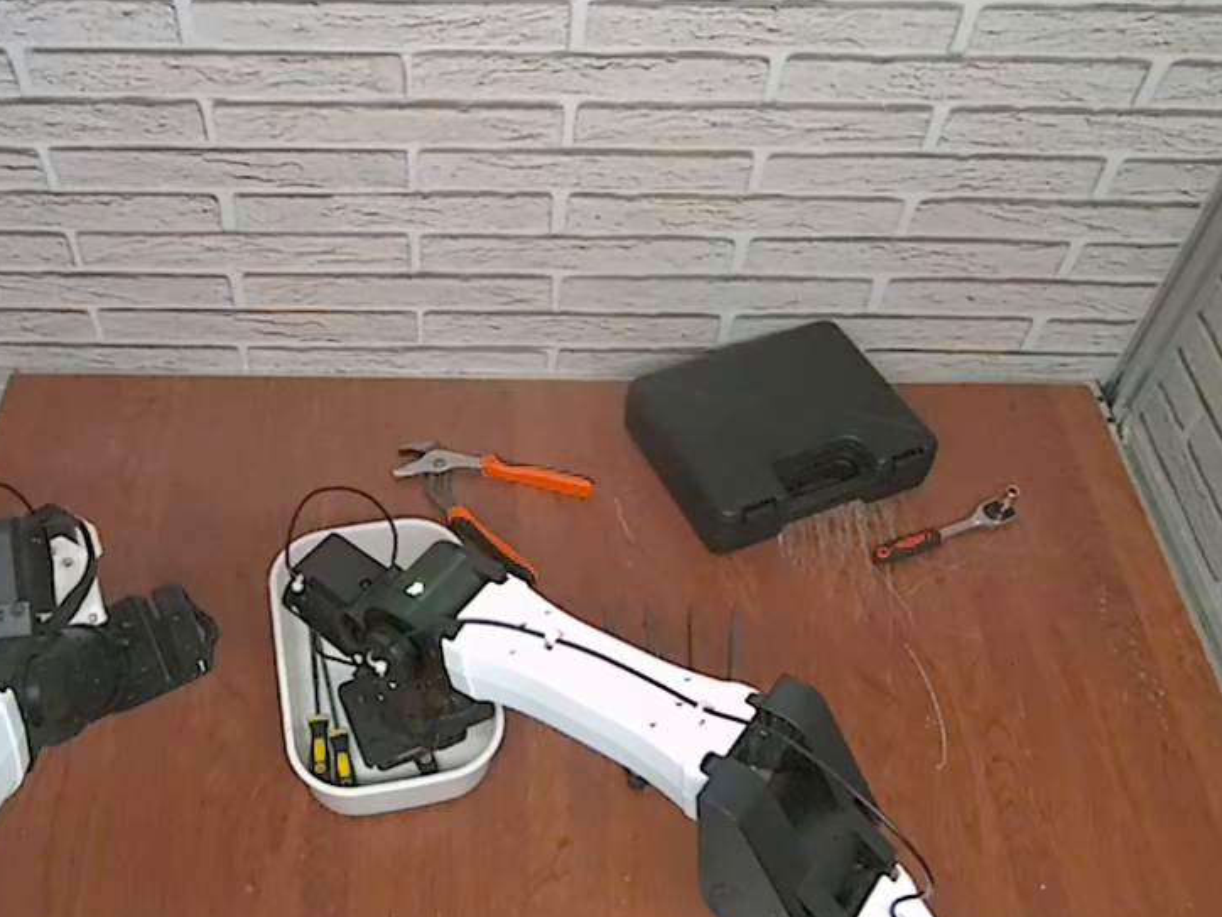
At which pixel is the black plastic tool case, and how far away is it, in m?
(819, 423), 1.148 m
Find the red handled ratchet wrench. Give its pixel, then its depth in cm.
(996, 510), 111.5 cm
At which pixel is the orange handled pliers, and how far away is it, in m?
(436, 458), 1.161 m
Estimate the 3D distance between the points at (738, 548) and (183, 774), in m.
0.517
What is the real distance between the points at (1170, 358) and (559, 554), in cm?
63.8
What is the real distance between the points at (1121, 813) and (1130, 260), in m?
0.526
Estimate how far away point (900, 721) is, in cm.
99.2
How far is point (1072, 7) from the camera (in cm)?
96.9
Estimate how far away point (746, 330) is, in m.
1.218
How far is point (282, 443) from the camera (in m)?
1.189
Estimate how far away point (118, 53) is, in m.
1.005
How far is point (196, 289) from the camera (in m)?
1.185
